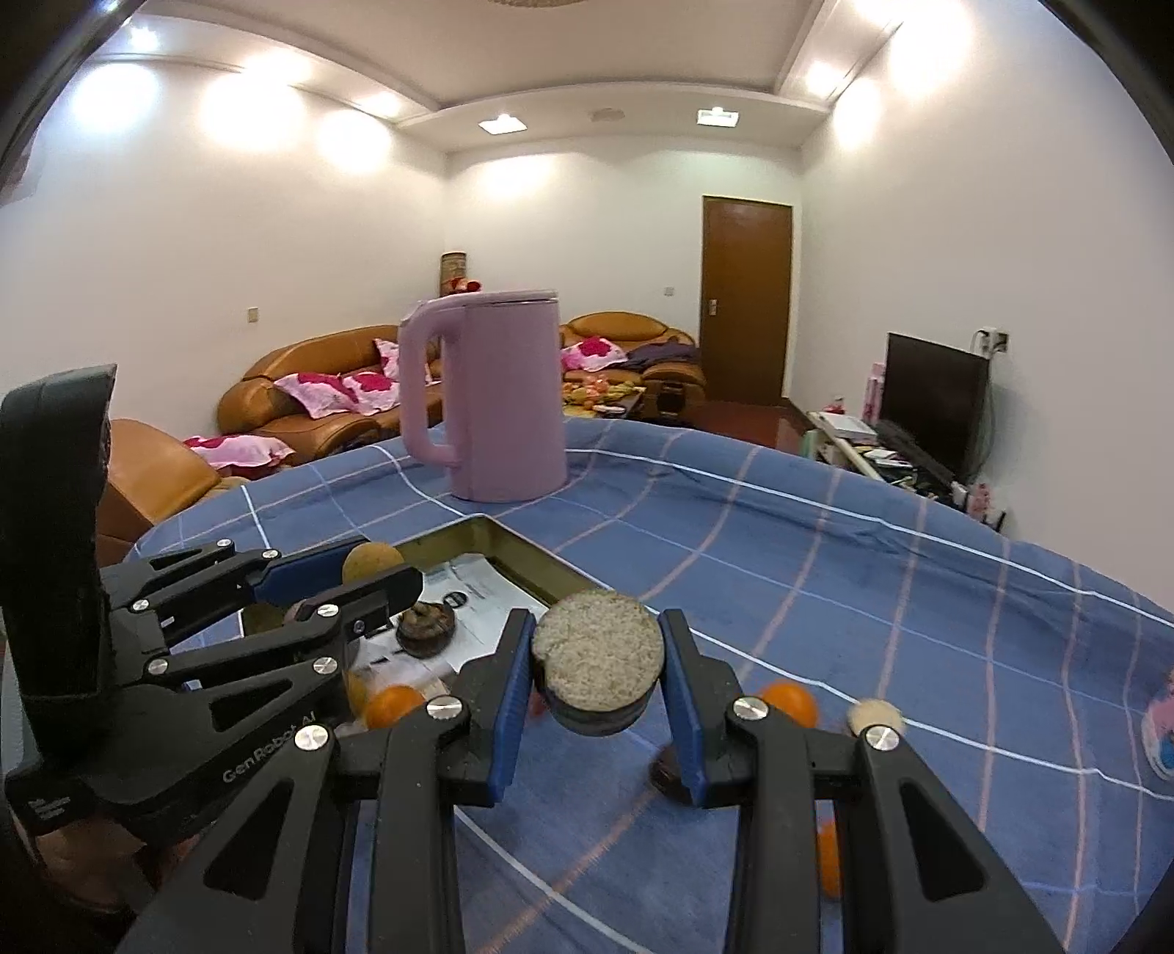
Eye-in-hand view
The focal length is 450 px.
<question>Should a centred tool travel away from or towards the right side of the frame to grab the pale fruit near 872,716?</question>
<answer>towards</answer>
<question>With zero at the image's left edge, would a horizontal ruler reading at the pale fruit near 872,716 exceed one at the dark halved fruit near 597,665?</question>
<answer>yes</answer>
